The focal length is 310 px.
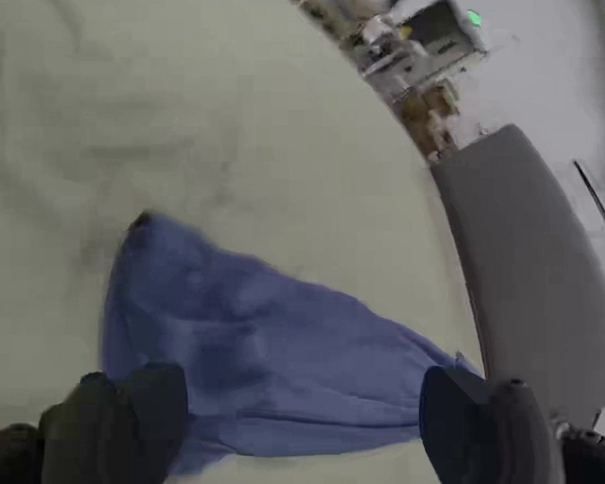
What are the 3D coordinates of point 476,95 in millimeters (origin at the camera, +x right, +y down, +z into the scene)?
(3809, -3188, 5572)

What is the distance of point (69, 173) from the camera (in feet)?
0.536

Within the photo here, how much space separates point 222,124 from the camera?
29.9 cm

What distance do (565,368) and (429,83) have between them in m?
6.349

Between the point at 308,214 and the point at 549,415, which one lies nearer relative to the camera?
the point at 308,214

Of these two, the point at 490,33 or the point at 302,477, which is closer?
the point at 302,477

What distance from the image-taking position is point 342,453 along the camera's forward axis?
0.863 ft

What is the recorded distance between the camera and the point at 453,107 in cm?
536.9

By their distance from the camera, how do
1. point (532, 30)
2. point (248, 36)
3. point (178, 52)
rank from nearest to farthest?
point (178, 52) → point (248, 36) → point (532, 30)

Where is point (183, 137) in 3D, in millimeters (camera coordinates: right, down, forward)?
(-106, -93, 252)

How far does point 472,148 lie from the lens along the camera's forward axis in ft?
4.199

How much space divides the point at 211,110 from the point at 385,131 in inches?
28.96

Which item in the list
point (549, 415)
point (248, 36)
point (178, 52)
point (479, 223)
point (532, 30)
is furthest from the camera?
point (532, 30)

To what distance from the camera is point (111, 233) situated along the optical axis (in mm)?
178

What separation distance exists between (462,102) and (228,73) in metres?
7.150

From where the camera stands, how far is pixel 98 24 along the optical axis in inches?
8.03

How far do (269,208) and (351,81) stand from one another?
0.700m

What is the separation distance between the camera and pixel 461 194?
4.011ft

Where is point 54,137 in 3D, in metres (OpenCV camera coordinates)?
(-0.170, -0.070, 0.159)

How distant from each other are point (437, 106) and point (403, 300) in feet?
20.202

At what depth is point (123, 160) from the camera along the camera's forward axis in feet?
0.651

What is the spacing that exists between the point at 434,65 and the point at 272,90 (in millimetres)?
6678

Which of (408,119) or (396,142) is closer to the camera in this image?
(396,142)
